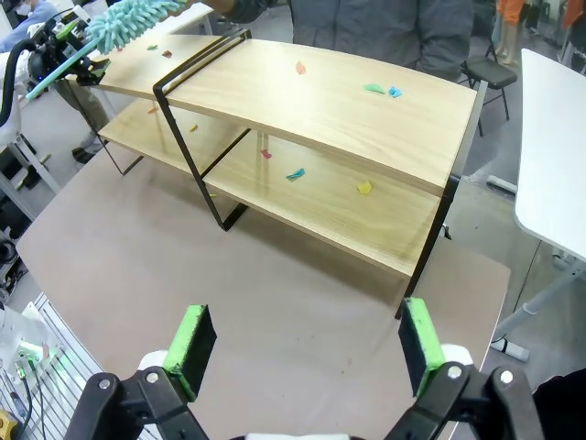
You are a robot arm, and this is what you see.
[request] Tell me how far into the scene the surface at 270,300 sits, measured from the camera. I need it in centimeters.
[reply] 60.8 centimeters
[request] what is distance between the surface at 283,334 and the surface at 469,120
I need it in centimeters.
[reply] 45.0 centimeters
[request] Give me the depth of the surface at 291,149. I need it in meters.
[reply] 0.601 meters
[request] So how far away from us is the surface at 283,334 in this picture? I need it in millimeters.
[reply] 567 millimeters
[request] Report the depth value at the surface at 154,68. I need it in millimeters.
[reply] 510 millimeters
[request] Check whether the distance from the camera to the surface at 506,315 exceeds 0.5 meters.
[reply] Yes
